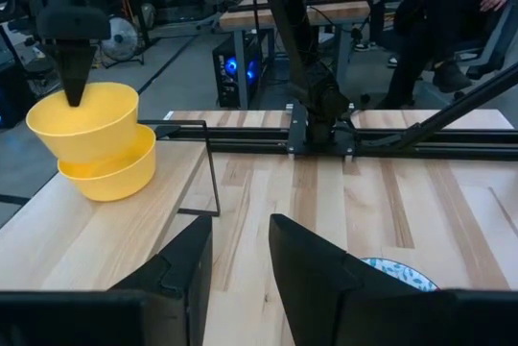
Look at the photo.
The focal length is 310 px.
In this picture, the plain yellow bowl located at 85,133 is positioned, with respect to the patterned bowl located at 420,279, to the left.
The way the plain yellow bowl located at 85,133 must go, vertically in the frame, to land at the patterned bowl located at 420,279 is down.
